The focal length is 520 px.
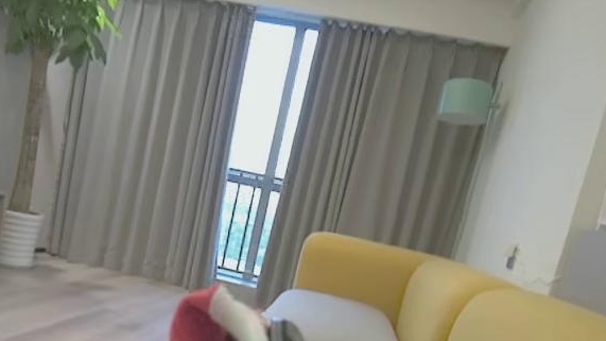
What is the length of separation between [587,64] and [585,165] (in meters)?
0.470

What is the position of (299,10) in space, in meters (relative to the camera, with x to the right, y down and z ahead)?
(-0.033, -1.039, 3.833)

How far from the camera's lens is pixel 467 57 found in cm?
378.1

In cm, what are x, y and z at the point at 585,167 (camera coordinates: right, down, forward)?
(88.7, -0.2, 176.3)

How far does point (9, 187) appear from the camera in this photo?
3.348 metres

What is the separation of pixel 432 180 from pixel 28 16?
2674 millimetres

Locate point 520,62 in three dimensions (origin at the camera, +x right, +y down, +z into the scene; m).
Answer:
(1.190, -0.571, 3.190)

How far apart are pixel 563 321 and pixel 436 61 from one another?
3.020 m

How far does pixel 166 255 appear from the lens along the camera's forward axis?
12.451 ft

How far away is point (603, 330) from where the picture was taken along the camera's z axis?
846mm

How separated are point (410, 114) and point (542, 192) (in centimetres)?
170.7

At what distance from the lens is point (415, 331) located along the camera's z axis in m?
1.971

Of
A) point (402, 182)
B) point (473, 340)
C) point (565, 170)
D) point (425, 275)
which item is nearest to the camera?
point (473, 340)

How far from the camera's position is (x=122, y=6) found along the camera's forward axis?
4021 millimetres

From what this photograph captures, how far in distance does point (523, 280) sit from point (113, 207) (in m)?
2.920

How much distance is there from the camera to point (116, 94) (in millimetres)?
3953

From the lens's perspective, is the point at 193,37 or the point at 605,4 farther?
the point at 193,37

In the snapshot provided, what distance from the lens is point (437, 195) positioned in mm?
3662

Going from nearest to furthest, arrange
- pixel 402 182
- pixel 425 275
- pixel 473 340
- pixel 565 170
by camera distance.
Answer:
pixel 473 340, pixel 565 170, pixel 425 275, pixel 402 182

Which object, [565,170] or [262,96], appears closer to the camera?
[565,170]

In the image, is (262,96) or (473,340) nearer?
(473,340)

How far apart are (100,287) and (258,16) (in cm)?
218.7

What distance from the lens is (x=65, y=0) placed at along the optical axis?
3.162 meters
